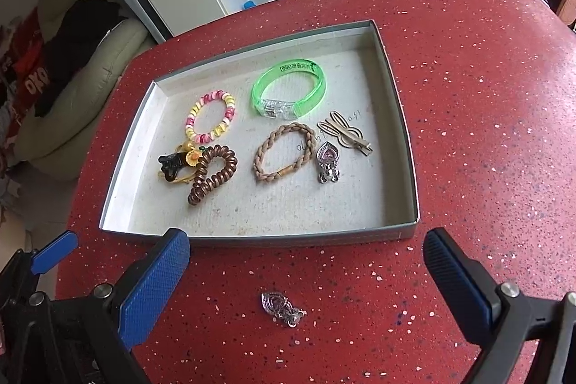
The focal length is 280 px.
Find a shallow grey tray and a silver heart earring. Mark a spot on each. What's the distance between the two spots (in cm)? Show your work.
Shallow grey tray: at (267, 241), depth ≈ 17.6 cm
Silver heart earring: at (327, 162), depth ≈ 21.5 cm
Offset in the image plane ≈ 6.6 cm
Depth offset = 21.5 - 17.6 = 3.9 cm
Straight-line distance = sqrt(offset in the image plane^2 + depth offset^2) = sqrt(6.6^2 + 3.9^2) = 7.7 cm
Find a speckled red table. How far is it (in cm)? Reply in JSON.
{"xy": [515, 114], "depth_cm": 19.3}
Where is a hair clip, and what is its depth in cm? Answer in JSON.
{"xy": [344, 133], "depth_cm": 22.5}
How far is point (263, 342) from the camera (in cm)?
16.3
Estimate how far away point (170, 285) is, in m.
0.086
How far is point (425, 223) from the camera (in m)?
0.177
